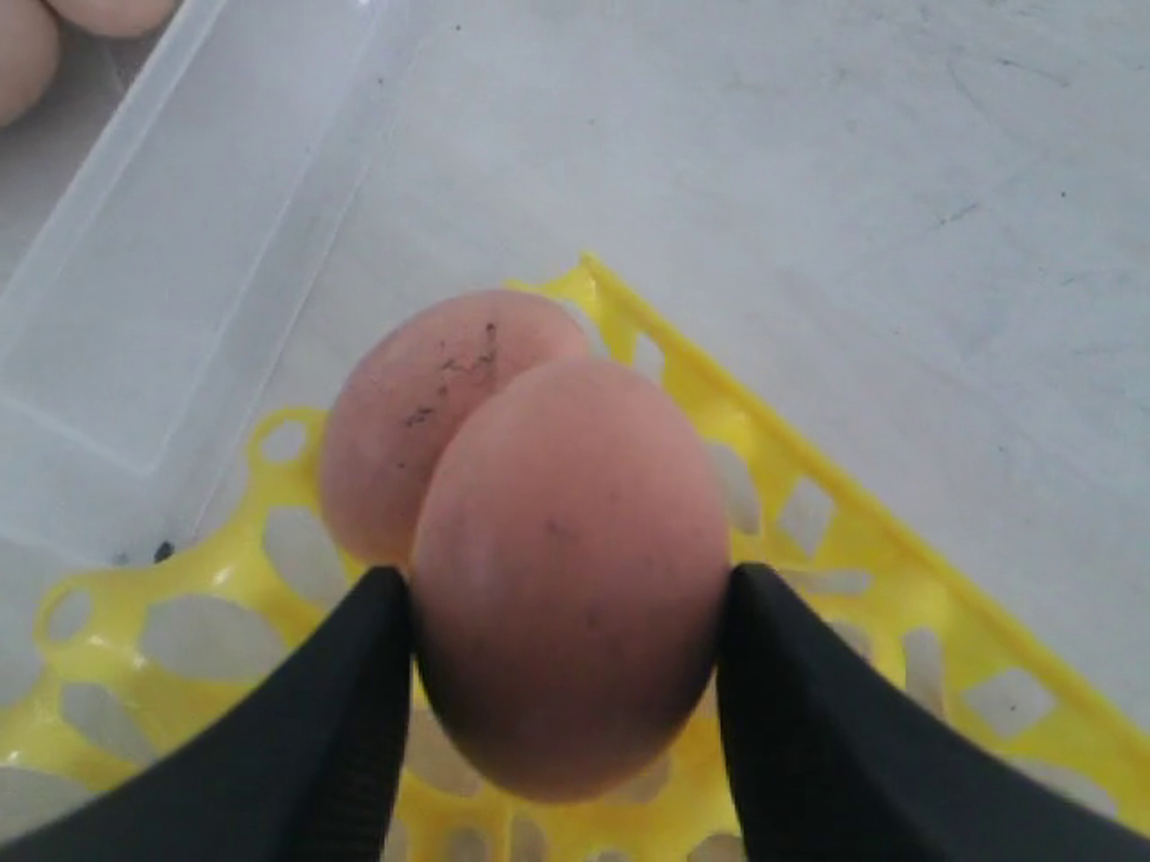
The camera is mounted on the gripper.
How wide is the brown egg at (572,557) from the gripper's point of view (centimeters)? A rough figure will do. Number only.

4

Depth check: which is nearer the camera, the yellow tray or the brown egg at (572,557)?

brown egg

What is the longest dimension of the brown egg at (572,557) (centimeters)? A rough figure will do. Number only.

6

